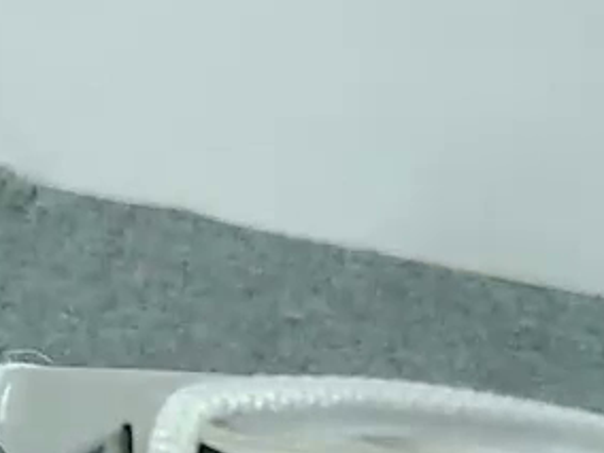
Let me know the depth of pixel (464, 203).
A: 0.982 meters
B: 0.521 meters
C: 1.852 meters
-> B
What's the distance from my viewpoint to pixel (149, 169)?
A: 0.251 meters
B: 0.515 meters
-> B
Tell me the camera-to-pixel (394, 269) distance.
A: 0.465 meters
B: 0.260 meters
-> A
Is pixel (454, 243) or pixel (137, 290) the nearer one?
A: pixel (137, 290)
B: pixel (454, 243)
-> A
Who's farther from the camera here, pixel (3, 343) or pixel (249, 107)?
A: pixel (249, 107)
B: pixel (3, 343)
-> A
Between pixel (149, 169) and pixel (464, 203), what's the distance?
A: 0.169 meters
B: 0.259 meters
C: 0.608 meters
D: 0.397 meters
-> A
